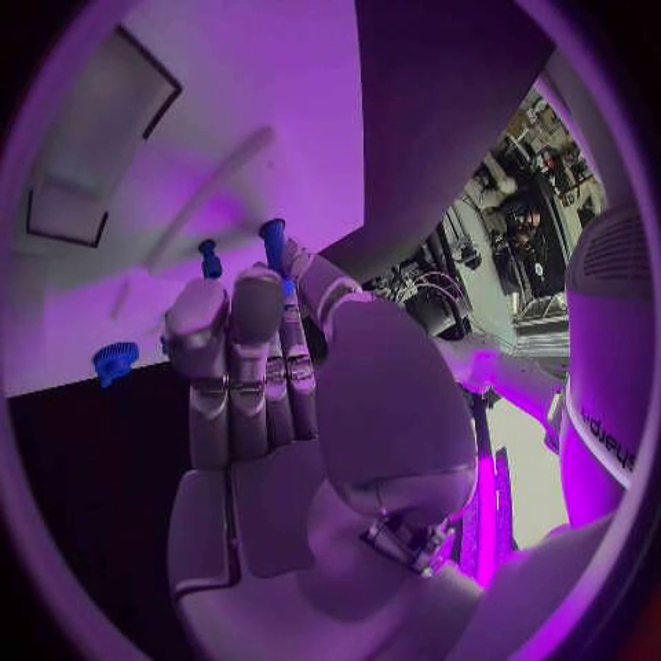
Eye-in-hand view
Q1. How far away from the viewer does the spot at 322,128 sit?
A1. 3.2 inches

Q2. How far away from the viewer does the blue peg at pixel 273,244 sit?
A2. 4.8 inches

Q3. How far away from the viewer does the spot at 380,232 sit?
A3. 10.9 inches

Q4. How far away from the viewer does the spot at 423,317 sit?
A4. 51.4 inches

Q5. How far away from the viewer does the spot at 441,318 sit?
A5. 50.2 inches

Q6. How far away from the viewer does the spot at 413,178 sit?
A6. 6.7 inches

